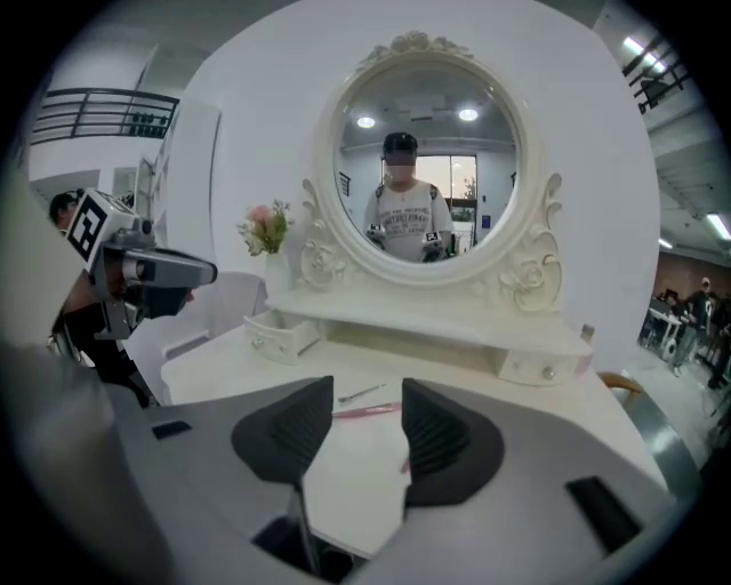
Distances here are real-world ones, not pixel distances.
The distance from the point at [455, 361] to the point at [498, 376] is 3.6 inches.
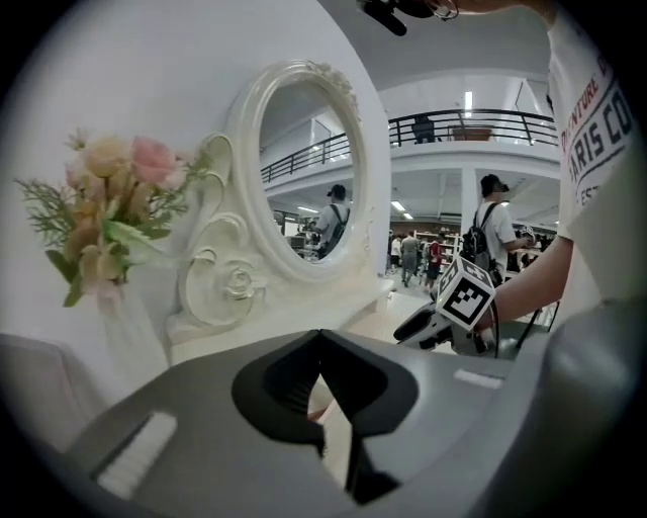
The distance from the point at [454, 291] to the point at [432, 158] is 136.6 inches.
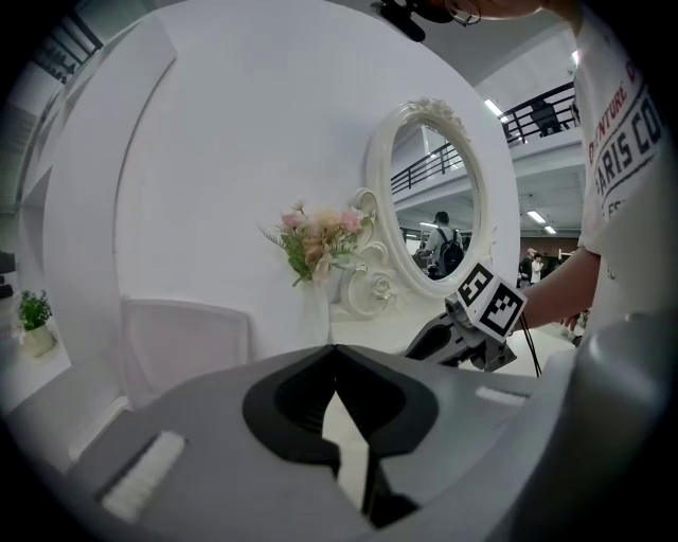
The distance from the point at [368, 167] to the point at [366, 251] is 8.6 inches.
